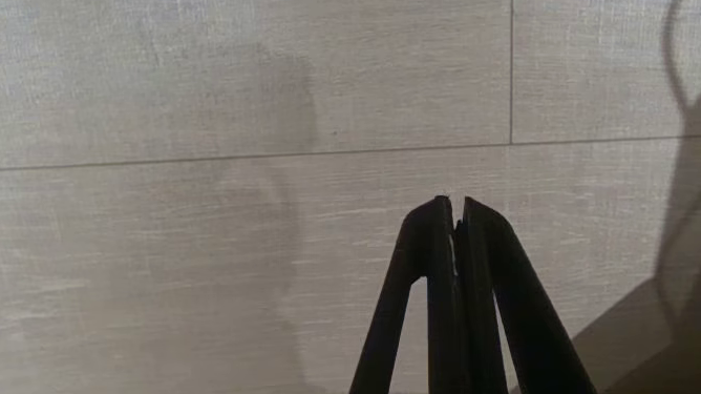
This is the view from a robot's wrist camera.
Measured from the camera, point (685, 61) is 40.7 centimetres away.
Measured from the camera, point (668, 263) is 44.8 centimetres away.
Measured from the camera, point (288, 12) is 41.8 centimetres away.
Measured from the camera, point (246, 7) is 42.0 centimetres away.
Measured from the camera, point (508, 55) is 41.5 centimetres away.
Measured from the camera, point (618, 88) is 41.5 centimetres away.
